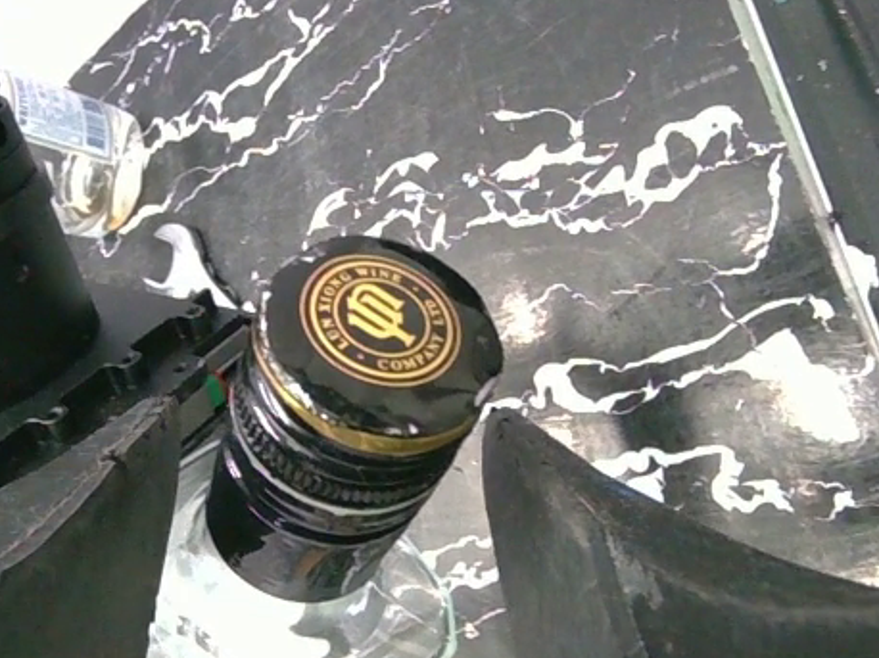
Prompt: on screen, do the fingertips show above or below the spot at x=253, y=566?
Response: above

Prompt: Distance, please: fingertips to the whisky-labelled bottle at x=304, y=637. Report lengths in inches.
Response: 1.5

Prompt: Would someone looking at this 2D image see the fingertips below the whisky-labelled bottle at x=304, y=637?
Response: no

